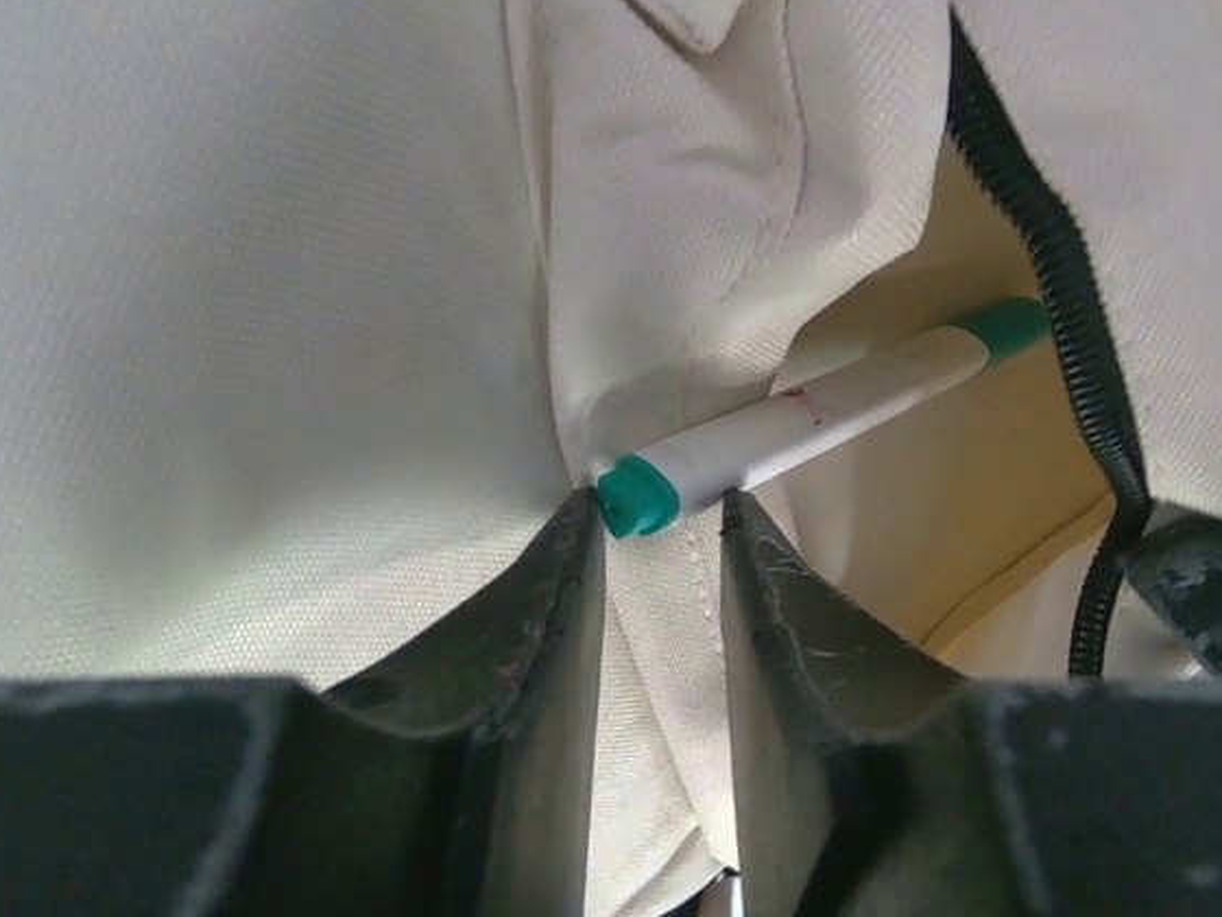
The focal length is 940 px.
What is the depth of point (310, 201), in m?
0.11
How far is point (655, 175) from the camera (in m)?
0.12
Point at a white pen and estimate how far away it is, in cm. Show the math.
Location: (834, 405)
Endpoints: (809, 381), (837, 445)
Size in pixels = √((837 - 809)² + (445 - 381)²) = 70 px
Actual size ≈ 1.2 cm
Depth = focal length · actual size / size in pixels = 940 · 1.2 / 70 = 16.1 cm
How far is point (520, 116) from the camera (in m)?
0.12
